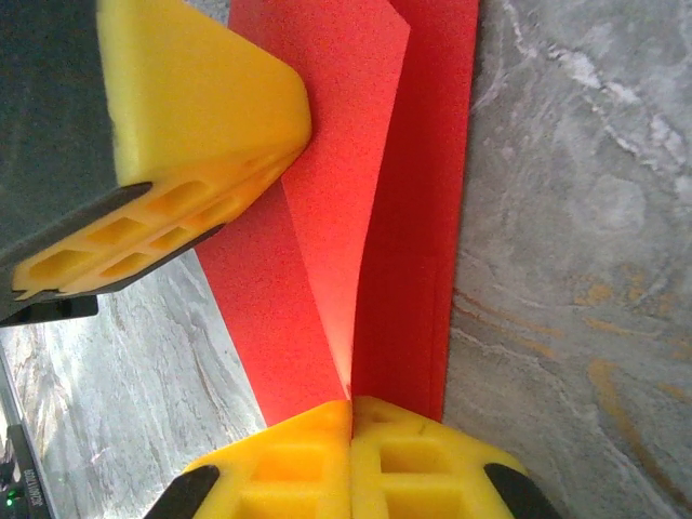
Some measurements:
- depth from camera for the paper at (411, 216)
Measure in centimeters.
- 8.6 centimeters
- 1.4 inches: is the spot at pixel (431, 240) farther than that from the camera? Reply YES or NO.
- YES
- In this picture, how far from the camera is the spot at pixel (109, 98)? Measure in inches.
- 2.4 inches
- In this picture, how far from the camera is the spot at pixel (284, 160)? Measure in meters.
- 0.090 meters
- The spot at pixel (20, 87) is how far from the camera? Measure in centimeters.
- 6.2 centimeters
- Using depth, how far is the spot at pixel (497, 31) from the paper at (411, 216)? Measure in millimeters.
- 39 millimeters
